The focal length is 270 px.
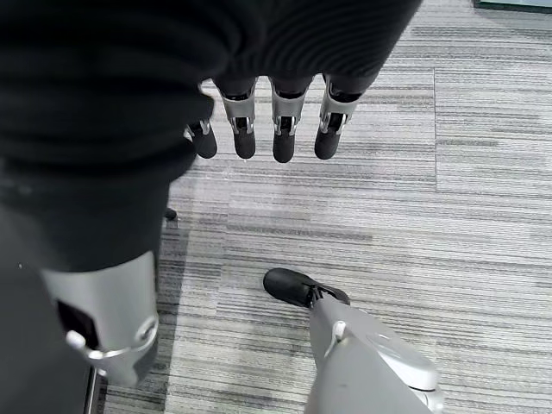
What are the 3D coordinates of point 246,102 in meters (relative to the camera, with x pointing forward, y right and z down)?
(0.142, -0.009, -0.062)

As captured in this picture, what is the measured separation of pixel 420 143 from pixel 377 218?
192 mm

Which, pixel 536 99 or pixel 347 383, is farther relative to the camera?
pixel 536 99

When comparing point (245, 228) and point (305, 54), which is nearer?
point (305, 54)

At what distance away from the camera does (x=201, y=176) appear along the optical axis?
2.119ft

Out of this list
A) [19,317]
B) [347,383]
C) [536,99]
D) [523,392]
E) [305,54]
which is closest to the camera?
[305,54]

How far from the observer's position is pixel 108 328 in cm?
6.8

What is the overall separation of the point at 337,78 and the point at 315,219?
20.03 inches

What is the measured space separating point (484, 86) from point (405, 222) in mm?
355

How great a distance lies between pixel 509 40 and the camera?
1.994ft

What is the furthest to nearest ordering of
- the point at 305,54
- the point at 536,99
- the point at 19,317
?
1. the point at 536,99
2. the point at 19,317
3. the point at 305,54

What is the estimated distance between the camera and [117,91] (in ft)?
0.146

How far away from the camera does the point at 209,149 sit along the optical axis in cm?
16.8

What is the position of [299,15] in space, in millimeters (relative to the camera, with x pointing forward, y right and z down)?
(61, 8, -45)

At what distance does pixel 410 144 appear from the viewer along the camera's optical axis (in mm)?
598

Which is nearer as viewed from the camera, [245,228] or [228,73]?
[228,73]

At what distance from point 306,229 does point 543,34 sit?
0.705m

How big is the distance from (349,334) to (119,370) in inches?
10.25

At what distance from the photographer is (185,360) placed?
0.582 meters

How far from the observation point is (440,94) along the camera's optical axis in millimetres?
608

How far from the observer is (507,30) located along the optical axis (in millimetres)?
612

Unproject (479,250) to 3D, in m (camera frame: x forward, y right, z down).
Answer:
(0.546, 0.430, 0.060)

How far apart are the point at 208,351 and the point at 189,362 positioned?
4.7 cm
